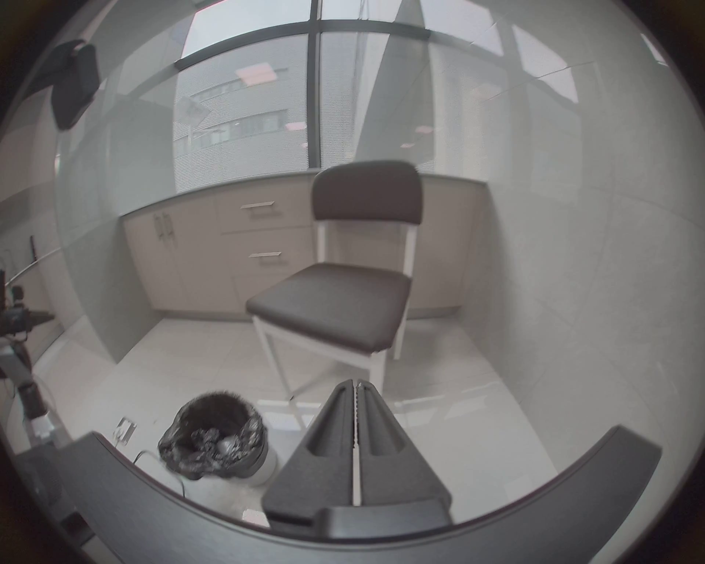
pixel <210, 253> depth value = 81.2 centimeters
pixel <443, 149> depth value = 99.4 centimeters
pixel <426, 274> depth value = 90.5 centimeters
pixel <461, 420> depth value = 53.4 centimeters
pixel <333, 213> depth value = 63.5 centimeters
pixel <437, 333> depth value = 97.8 centimeters
